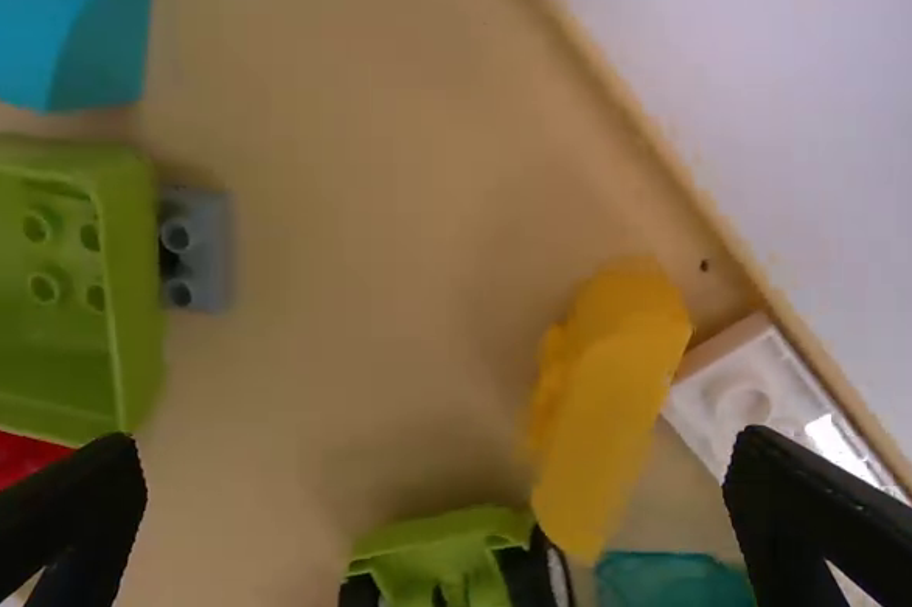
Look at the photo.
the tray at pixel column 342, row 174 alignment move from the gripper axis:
0.9 in to the left and 0.8 in up
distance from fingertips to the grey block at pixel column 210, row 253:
3.8 in
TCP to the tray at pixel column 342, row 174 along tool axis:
3.0 in
